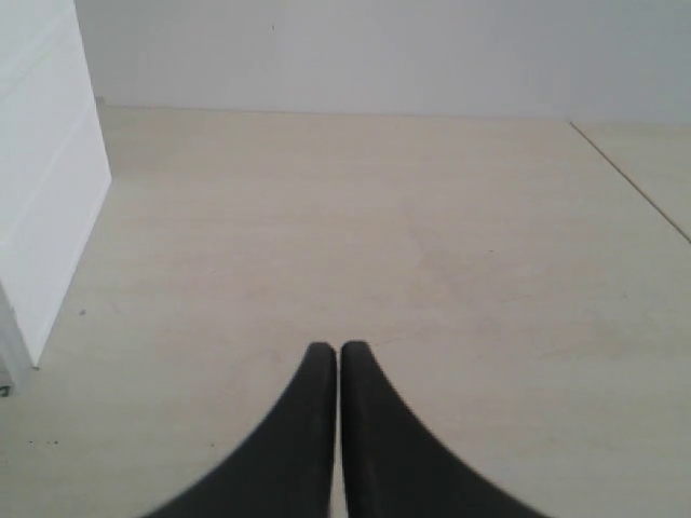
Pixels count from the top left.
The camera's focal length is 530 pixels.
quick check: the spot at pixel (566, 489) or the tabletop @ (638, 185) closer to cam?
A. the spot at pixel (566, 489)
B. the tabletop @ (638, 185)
A

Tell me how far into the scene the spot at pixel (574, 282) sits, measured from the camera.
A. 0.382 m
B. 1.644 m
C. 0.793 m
A

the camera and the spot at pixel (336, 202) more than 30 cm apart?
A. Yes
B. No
A

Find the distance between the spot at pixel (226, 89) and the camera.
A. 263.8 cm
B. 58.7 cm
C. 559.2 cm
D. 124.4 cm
B

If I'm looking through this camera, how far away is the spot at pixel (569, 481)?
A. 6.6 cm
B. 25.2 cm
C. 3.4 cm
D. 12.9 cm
B

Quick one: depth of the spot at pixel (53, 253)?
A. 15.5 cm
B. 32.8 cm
B

